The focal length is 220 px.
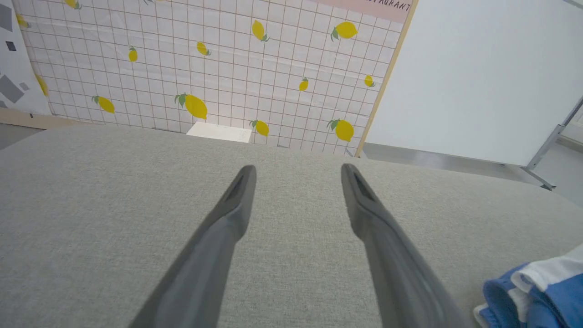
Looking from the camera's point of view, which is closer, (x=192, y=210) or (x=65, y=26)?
(x=192, y=210)

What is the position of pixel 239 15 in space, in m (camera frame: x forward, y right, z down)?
(0.695, -0.155, -0.440)

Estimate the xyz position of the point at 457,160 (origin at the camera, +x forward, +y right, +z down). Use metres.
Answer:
(1.238, 0.953, 0.025)

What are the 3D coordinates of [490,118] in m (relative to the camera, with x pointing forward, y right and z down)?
(1.104, 1.026, -0.191)

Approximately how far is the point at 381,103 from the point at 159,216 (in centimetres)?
104.0

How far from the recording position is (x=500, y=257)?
256mm

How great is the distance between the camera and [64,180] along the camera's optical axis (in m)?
0.254

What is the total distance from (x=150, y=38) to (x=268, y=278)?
0.839m

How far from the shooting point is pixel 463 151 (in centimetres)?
120.7

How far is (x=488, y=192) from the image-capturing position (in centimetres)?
39.5

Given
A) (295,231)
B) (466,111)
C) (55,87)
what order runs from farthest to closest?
(466,111) → (55,87) → (295,231)

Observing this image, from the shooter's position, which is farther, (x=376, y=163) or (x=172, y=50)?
(x=172, y=50)

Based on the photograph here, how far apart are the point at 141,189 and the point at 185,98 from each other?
0.664 meters

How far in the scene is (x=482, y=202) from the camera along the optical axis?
14.14 inches

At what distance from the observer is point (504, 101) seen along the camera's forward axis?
105.9 cm

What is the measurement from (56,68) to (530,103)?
206.6 centimetres

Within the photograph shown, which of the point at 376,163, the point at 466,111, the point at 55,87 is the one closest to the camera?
the point at 376,163

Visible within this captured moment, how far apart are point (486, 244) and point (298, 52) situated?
708 millimetres

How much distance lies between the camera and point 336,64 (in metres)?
0.781

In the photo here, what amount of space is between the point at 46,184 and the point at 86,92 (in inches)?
30.79

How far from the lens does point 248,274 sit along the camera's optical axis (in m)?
0.192

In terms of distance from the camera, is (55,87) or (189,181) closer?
(189,181)

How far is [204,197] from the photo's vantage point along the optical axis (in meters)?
0.260
